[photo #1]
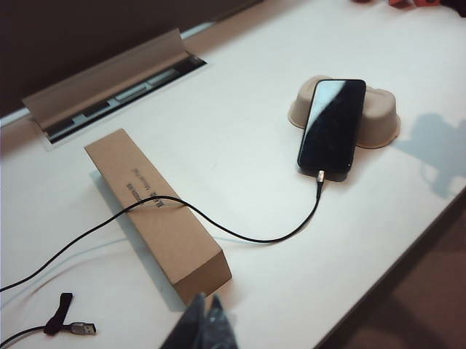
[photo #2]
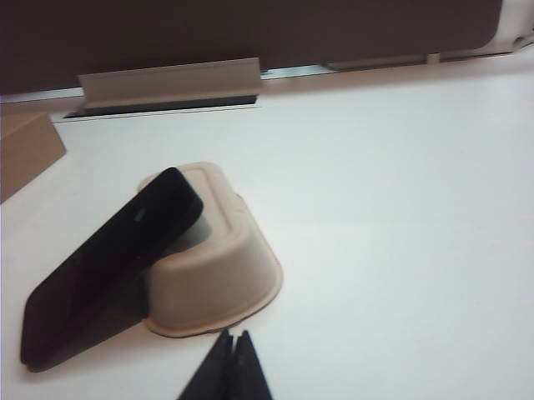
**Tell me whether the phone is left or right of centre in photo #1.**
right

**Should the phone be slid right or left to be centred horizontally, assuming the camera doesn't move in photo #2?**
right

